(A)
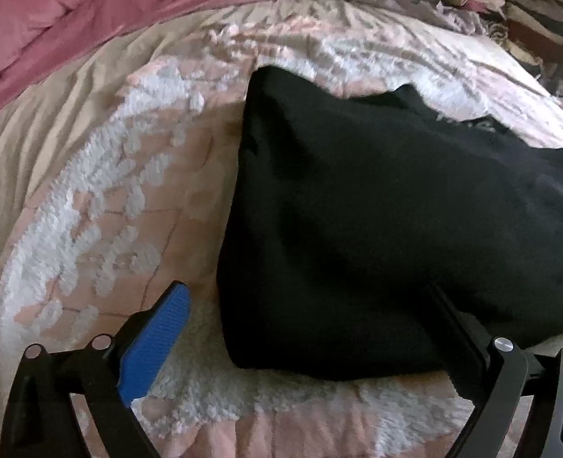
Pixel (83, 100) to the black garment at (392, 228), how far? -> 36.9 centimetres.
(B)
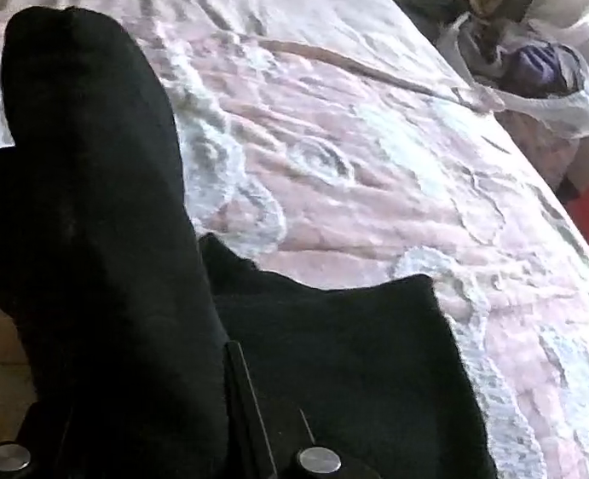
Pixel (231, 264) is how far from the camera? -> 31.0 centimetres.
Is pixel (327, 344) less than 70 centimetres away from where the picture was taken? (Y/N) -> Y.
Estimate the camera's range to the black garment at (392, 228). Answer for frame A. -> 14.0 centimetres.
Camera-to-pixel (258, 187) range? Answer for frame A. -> 15.1 centimetres.
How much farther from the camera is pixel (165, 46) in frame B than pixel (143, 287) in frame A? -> 33.0 centimetres.
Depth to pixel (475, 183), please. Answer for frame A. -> 16.8 centimetres.
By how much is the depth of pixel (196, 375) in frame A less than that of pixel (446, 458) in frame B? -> 15.7 centimetres.
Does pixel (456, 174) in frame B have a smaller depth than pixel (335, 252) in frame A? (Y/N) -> N.
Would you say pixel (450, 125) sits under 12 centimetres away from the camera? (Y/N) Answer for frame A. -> N.
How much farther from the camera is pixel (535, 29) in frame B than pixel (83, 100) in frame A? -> 124.1 centimetres.
